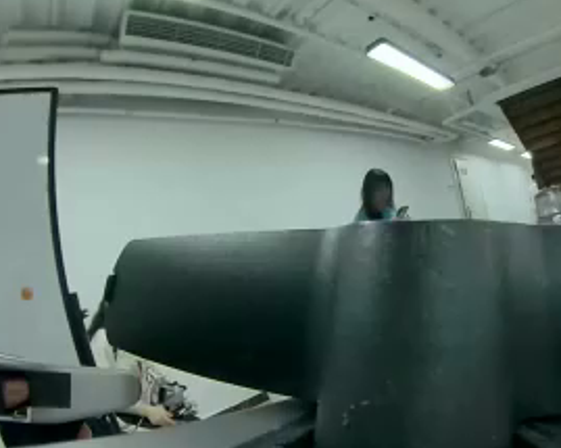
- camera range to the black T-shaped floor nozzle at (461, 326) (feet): 0.2
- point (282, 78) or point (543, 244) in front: point (543, 244)
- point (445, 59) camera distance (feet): 9.2
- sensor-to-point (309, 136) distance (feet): 11.3
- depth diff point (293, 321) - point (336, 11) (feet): -6.9
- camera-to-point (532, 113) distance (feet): 10.7
